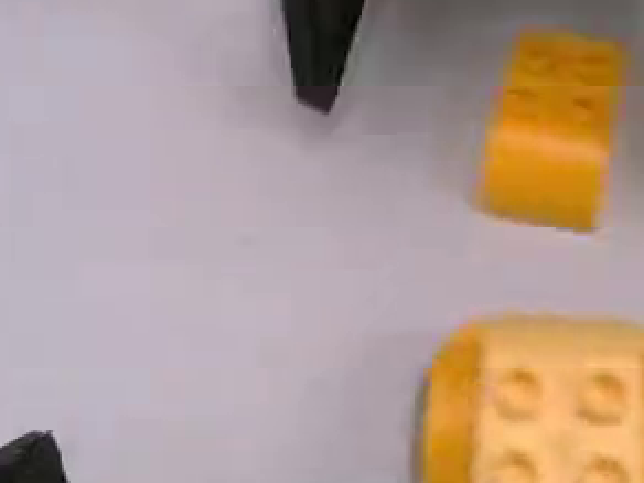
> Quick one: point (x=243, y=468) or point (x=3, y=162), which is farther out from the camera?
point (x=3, y=162)
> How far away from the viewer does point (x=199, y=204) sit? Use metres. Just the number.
0.256
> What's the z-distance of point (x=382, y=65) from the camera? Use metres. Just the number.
0.269
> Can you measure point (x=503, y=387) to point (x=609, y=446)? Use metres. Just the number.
0.023
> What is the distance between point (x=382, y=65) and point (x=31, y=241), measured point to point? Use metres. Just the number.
0.113
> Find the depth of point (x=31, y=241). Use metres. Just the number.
0.261
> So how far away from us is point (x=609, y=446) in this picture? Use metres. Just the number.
0.158
